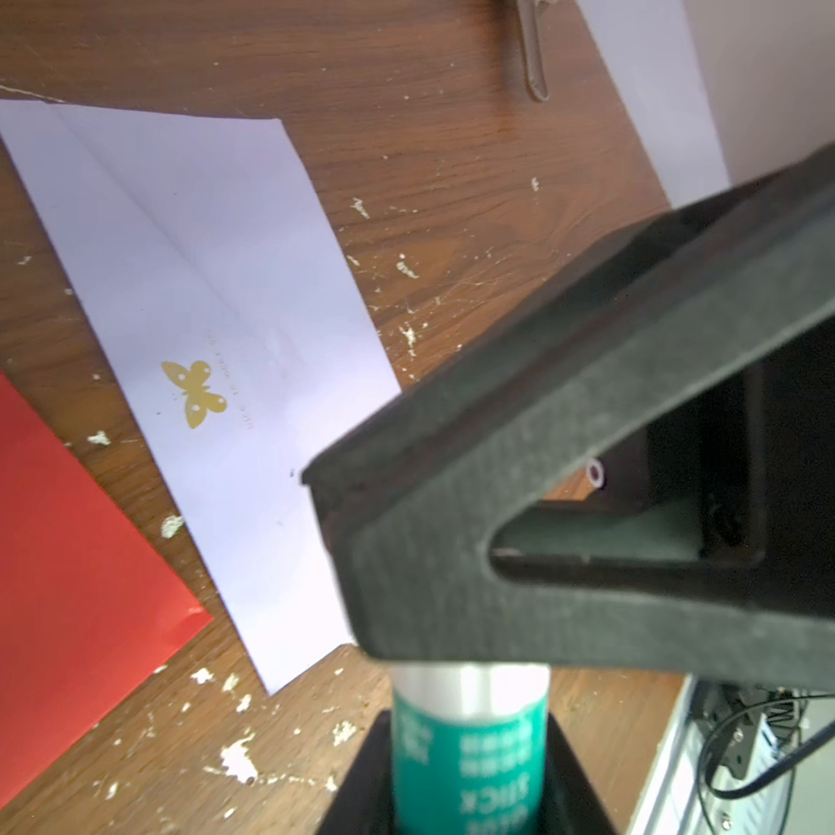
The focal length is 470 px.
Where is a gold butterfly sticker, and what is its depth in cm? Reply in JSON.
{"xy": [191, 378], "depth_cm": 18.1}
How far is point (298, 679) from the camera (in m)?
0.18
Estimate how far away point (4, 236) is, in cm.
15.5
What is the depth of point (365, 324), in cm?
23.4
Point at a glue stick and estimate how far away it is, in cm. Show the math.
Location: (441, 763)
Edges: (391, 748), (544, 750)
Apparent span = sqrt((544 - 391)^2 + (750 - 748)^2) = 153 px
Actual span: about 2.0 cm
Distance = focal length * actual span / apparent span = 470 * 2.0 / 153 = 6.1 cm
